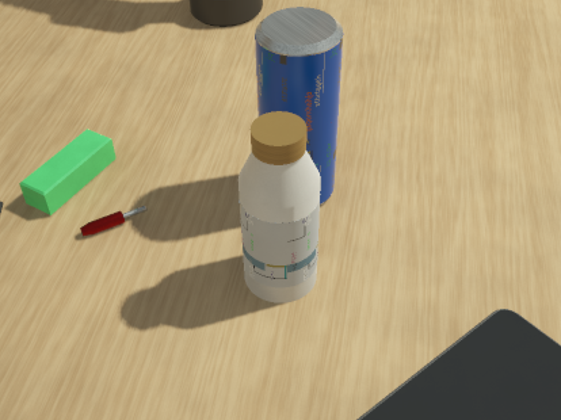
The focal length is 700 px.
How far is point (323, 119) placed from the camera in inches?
17.40

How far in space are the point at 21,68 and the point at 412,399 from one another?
1.521 ft

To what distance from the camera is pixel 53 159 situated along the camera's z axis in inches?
19.90

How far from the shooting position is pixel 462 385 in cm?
38.9

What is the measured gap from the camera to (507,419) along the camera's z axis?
1.231 feet

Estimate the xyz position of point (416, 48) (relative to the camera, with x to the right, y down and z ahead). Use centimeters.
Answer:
(12.4, -14.8, 64.6)

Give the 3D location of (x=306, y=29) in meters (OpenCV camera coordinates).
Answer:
(0.016, -0.108, 0.416)

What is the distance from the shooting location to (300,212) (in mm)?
387

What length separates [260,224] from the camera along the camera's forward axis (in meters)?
0.393

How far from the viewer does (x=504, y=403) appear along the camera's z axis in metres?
0.382

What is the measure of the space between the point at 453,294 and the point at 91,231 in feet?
0.794

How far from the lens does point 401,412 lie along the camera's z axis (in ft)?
1.238

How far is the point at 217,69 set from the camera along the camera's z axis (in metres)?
0.627

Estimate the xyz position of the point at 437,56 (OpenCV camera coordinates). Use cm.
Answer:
(14.0, -13.8, 63.6)
